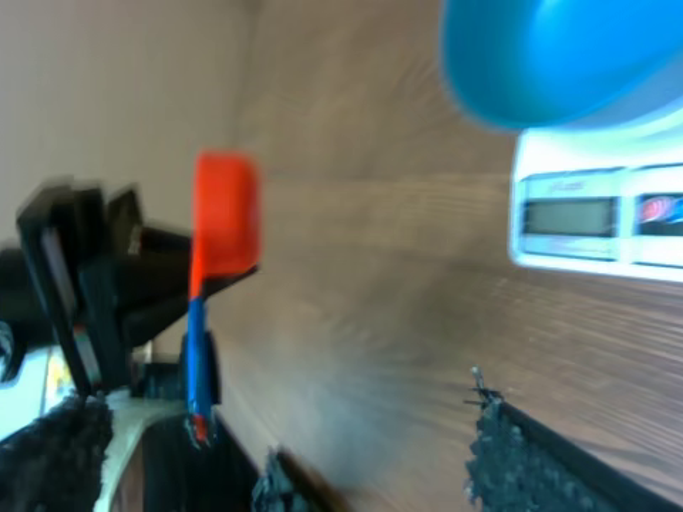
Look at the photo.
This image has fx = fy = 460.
additional distance point (135, 59) beyond point (345, 347) (inches) ... 11
more distant of point (450, 131) / point (41, 316) ... point (450, 131)
Euclidean point (345, 347)–point (394, 339) (inches) ... 3
d(point (450, 131), point (292, 480)) (inches) ... 17
Euclidean point (135, 59)–point (41, 316) (inches) ... 30
point (292, 480) observed depth (inches) ... 21
